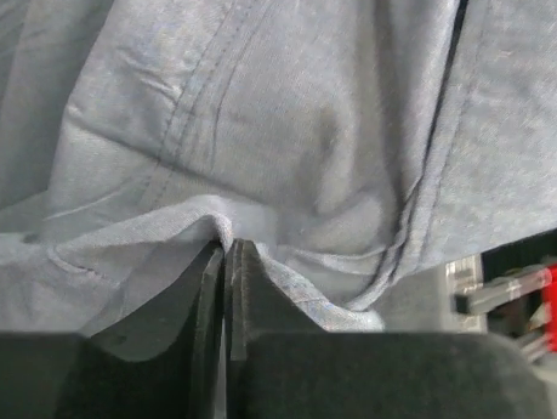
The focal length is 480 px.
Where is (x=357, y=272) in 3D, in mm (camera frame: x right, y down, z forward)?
(23, 18, 139)

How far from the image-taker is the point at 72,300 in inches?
6.38

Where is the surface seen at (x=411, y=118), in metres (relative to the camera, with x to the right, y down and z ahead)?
(0.035, -0.024, 0.128)

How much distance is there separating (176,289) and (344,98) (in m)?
0.08

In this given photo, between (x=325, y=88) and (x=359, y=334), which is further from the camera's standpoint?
(x=325, y=88)

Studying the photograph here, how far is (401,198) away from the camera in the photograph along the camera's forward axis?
13.3cm

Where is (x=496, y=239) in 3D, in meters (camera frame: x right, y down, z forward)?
(0.058, 0.008, 0.129)

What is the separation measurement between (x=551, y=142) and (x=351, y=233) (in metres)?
0.06

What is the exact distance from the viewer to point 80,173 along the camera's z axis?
0.17 metres

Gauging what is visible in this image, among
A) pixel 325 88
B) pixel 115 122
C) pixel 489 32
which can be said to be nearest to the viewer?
pixel 489 32

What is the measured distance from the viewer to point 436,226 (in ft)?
0.43

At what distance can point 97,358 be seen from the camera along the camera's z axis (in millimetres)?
35

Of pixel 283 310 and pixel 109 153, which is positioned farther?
pixel 109 153

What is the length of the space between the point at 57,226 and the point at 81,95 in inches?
1.98

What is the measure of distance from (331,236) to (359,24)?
0.206 feet

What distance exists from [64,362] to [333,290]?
114mm

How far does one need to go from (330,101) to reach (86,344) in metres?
0.12

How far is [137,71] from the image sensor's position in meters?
0.16

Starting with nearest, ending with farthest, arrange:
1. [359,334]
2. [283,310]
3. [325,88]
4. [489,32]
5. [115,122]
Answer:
1. [359,334]
2. [283,310]
3. [489,32]
4. [325,88]
5. [115,122]

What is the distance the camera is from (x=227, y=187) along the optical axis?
0.528 ft

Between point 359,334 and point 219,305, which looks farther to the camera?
point 219,305

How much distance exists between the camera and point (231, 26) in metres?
0.15

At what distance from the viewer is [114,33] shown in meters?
0.16
